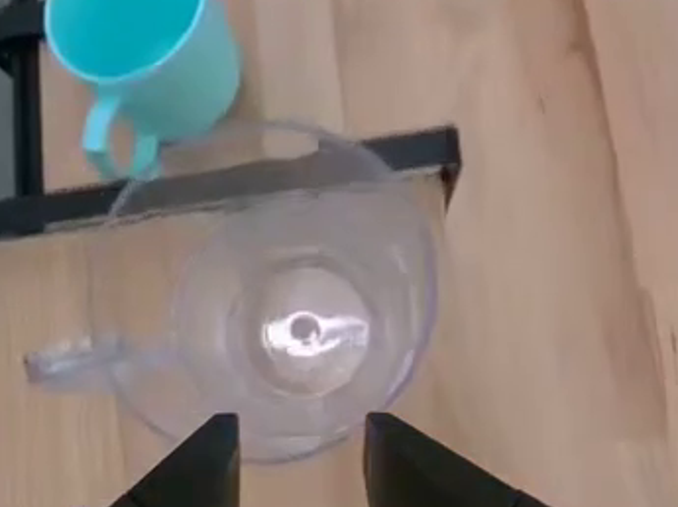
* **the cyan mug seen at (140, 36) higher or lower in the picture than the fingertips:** higher
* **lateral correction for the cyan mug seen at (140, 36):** left
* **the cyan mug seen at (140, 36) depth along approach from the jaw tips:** 0.289 m
